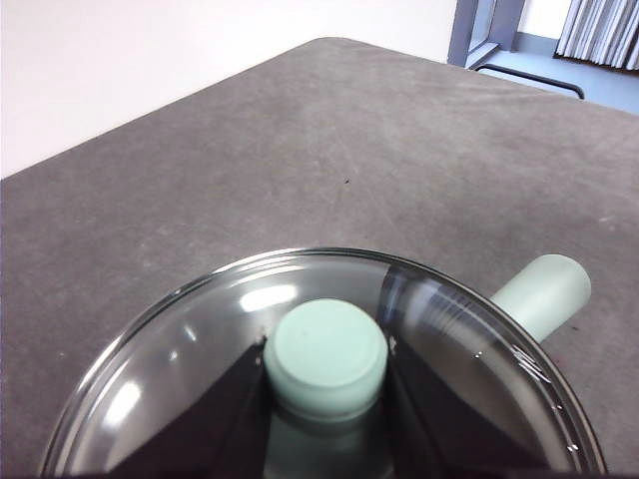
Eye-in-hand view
camera proximity the point at (152,191) vs the point at (181,42)	The point at (152,191)
which farther the point at (388,21) or the point at (398,394)	The point at (388,21)
closer: the point at (399,76) or the point at (496,327)	The point at (496,327)
the point at (120,355) depth (from camera)	157 mm
the point at (120,355) → the point at (398,394) length	109 mm
